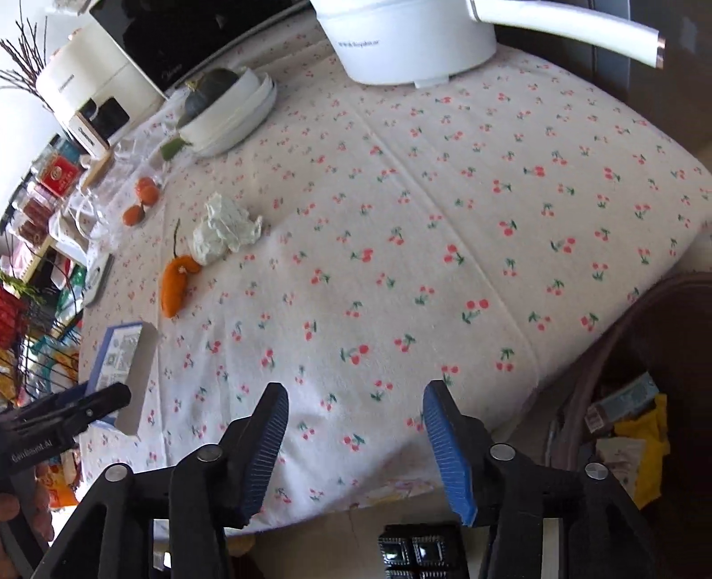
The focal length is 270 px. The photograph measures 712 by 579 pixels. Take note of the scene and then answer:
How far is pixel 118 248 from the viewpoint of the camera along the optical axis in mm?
491

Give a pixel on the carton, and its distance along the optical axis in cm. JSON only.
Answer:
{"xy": [122, 369], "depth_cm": 19.9}

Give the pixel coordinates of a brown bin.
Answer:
(645, 401)

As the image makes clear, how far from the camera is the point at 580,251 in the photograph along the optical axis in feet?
0.55

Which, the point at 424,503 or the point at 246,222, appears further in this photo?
the point at 424,503

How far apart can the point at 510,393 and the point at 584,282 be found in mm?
82

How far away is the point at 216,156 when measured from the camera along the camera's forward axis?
1.494 ft

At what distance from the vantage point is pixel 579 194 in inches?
7.31

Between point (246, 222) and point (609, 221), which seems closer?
point (609, 221)

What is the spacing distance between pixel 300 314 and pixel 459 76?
0.35 meters

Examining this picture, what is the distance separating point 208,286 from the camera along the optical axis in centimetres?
30.8

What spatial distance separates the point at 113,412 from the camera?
0.17m

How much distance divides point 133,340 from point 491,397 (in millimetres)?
262

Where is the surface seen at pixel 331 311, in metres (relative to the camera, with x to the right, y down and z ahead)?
(-0.017, 0.009, 0.222)

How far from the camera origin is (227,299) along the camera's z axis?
284 millimetres

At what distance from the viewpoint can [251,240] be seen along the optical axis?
29.2 centimetres

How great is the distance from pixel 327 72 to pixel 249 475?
1.916ft

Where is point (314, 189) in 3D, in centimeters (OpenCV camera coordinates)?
(-4.1, -10.7, 30.0)

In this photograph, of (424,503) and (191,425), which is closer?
(191,425)
